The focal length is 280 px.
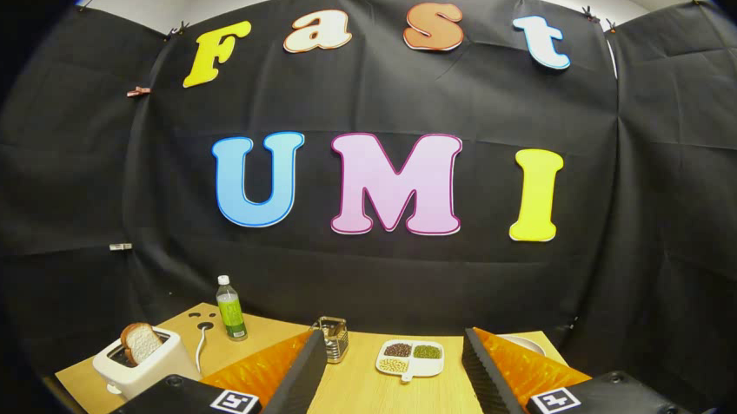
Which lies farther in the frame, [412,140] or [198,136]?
[198,136]

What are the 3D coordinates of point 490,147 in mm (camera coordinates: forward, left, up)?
(727, -335, 193)

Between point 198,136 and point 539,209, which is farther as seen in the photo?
point 198,136

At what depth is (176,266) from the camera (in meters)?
0.903

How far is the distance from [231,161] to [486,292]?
2.984ft

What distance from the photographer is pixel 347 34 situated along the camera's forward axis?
767 mm

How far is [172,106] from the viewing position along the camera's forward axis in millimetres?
876

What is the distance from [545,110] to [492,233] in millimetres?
468

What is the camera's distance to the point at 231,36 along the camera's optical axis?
83.2 cm

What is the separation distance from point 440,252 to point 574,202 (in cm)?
45.4

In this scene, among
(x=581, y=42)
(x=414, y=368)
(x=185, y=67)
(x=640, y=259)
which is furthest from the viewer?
(x=185, y=67)

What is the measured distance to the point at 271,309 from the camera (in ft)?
2.750

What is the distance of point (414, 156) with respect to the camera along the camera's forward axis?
0.752m

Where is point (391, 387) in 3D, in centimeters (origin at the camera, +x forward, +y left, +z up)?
(47.1, -3.5, -42.3)

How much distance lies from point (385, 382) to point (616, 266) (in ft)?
2.640

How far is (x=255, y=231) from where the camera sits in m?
0.834

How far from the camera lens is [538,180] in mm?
713

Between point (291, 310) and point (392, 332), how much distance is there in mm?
325

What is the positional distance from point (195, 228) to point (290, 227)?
0.393 meters

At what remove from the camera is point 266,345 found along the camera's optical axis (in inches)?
25.30

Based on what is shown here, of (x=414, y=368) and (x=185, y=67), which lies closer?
(x=414, y=368)

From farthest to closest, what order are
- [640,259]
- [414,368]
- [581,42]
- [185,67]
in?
1. [185,67]
2. [581,42]
3. [640,259]
4. [414,368]

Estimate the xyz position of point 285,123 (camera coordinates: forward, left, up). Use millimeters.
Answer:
(805, 255, 288)
